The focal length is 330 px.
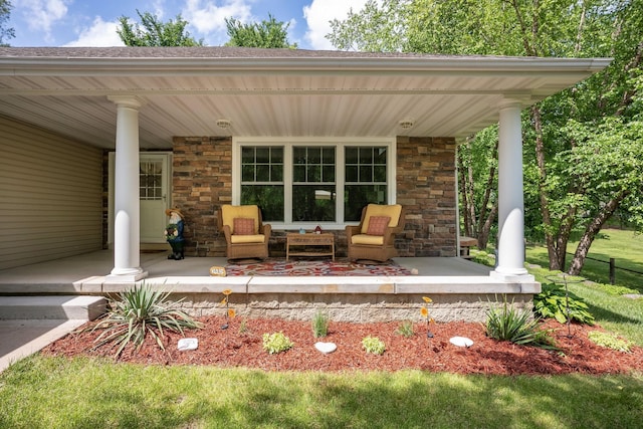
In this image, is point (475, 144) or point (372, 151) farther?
point (475, 144)

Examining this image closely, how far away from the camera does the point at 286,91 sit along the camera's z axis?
3604mm

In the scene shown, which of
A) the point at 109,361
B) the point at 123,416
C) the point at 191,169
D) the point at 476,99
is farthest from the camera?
the point at 191,169

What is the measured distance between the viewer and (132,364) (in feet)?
8.52

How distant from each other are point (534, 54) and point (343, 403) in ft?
29.5

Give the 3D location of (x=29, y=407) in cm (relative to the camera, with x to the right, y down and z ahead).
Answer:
(-180, 119, 202)

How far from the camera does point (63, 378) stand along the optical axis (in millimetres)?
2336

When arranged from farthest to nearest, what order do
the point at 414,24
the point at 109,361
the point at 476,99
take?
the point at 414,24, the point at 476,99, the point at 109,361

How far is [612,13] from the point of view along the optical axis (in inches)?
307

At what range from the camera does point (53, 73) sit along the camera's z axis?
3.10 m

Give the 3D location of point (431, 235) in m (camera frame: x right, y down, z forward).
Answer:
(2.04, 0.39, 6.09)

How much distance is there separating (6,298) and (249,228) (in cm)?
303

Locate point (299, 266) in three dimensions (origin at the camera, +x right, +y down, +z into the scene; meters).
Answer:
(-0.32, 0.78, 4.88)

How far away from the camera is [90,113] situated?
436 centimetres

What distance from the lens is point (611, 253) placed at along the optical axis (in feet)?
57.8

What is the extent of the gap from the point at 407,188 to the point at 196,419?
16.5 ft

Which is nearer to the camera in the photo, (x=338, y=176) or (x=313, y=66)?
(x=313, y=66)

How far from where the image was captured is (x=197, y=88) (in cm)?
354

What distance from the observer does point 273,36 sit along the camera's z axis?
16.8 metres

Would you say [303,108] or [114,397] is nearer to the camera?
[114,397]

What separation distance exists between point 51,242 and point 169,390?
4.89 metres

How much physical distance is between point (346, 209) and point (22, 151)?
5.20 m

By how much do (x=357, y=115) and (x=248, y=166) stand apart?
98.2 inches
